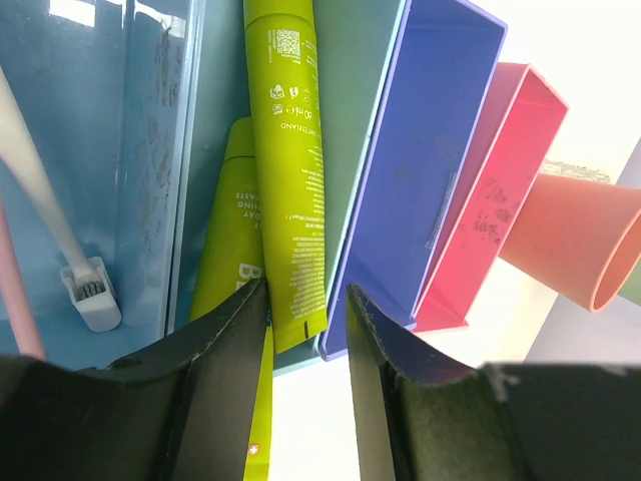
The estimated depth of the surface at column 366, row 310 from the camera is 11 centimetres.
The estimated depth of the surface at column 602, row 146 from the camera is 52 centimetres.
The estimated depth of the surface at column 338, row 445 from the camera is 40 centimetres.
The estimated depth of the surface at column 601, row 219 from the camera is 24 centimetres.
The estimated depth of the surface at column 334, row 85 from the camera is 15 centimetres.
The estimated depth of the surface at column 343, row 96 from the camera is 15 centimetres.
